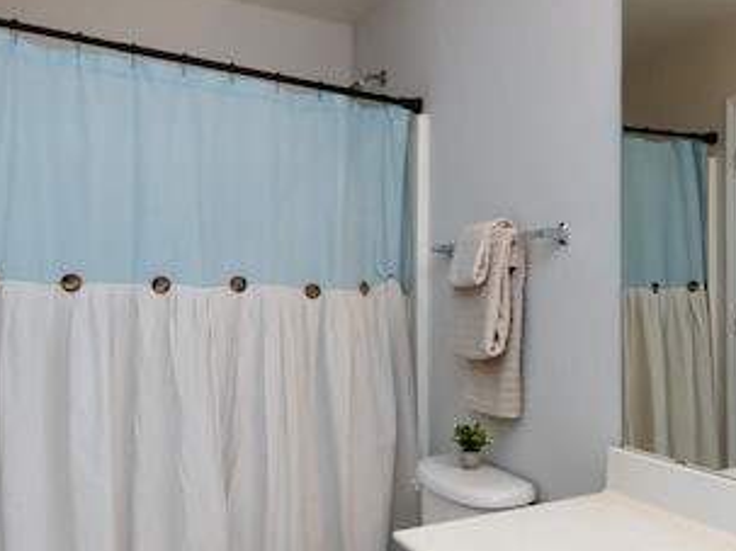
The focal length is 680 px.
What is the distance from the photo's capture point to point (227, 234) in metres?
2.17

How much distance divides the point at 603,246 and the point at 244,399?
3.90 feet

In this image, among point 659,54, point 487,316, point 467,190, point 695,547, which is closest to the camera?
point 695,547

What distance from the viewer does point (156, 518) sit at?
2.03 m

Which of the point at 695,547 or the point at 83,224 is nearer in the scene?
the point at 695,547

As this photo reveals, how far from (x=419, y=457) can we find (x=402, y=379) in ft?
0.91

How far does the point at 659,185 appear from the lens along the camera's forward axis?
1.36 m

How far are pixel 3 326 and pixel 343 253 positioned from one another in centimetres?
95

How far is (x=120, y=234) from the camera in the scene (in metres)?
2.04

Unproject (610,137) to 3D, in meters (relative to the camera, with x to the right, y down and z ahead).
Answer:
(0.55, -0.31, 1.48)

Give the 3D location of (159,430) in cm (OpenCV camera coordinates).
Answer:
(-57, 45, 205)

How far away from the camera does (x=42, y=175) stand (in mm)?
1985

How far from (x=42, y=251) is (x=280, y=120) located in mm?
770

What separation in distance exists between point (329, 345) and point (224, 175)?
0.61 m

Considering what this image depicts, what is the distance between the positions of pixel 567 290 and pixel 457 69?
88 centimetres

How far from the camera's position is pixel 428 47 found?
235cm

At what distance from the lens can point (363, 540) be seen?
222cm

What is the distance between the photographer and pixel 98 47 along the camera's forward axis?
6.89ft

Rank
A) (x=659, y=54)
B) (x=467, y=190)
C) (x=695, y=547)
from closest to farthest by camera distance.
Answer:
(x=695, y=547) < (x=659, y=54) < (x=467, y=190)

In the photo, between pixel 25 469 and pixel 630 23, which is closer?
pixel 630 23

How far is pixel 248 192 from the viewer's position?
219cm

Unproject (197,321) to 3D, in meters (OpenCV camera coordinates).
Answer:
(-0.48, 0.14, 2.10)

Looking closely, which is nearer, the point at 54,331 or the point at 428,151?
the point at 54,331
